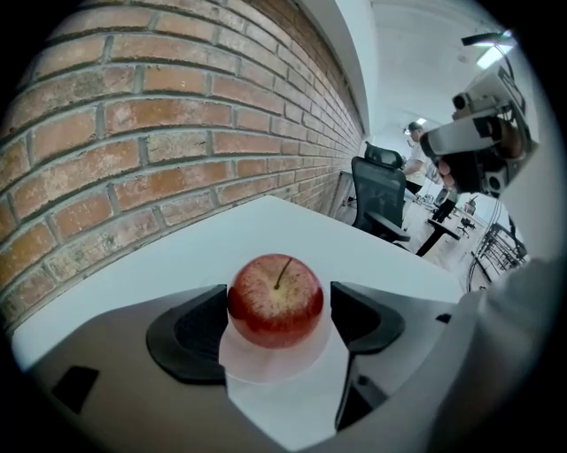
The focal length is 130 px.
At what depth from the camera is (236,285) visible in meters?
0.078

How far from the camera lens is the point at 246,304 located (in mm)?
69

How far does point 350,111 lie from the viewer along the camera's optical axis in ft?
2.904

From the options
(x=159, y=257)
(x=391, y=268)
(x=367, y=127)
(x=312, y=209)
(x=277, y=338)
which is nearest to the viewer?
(x=277, y=338)

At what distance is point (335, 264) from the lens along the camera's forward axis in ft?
0.685

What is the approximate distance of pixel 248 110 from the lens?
0.806 ft

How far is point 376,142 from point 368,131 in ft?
2.203

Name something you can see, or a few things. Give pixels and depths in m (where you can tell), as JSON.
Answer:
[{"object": "brick wall", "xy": [133, 133]}, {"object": "apple", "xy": [275, 300], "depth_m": 0.069}, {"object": "small white plate", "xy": [266, 364]}]

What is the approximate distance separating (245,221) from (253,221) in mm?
17

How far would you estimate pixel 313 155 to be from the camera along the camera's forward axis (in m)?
0.602

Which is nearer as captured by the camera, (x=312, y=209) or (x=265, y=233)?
(x=265, y=233)

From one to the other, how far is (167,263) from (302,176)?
0.580m

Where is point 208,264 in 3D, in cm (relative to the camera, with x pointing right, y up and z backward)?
(-11.0, -6.0, -18.1)

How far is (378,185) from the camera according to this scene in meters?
0.777

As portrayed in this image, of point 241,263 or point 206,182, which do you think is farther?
point 206,182

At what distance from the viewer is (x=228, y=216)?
0.295 metres

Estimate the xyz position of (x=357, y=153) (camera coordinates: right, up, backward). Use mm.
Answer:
(1339, 1266, -2036)

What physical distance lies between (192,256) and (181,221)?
0.090 meters
